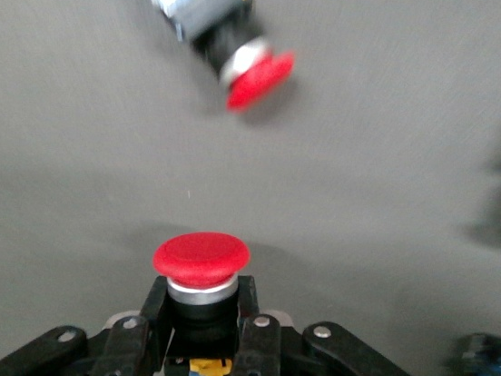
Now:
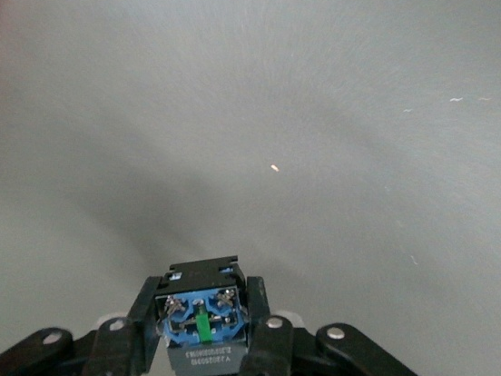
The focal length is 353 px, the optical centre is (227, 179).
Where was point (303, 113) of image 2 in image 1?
out of view
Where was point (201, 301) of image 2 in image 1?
moved
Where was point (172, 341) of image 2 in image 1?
moved
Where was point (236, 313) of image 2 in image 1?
moved
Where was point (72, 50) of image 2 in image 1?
out of view
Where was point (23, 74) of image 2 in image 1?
out of view
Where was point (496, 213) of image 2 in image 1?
out of view
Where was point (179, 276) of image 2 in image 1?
moved
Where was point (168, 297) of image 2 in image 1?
moved
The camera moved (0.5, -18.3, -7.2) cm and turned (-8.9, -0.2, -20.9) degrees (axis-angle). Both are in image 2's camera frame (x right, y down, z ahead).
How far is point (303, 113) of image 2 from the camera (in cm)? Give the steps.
Same point in image 1: out of view, so can't triangulate
Depth ≈ 20.7 cm
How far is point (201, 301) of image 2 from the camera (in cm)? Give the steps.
Same point in image 1: it moved, so can't triangulate
Depth ≈ 14.1 cm
